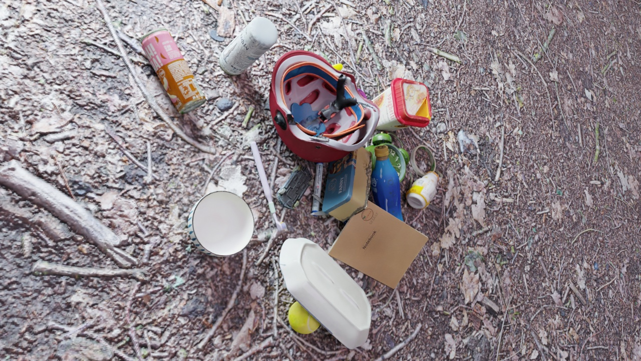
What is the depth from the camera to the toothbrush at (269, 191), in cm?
93.0
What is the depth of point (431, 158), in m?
1.222
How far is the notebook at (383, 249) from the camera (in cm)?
102.9
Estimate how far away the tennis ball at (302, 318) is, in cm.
89.1
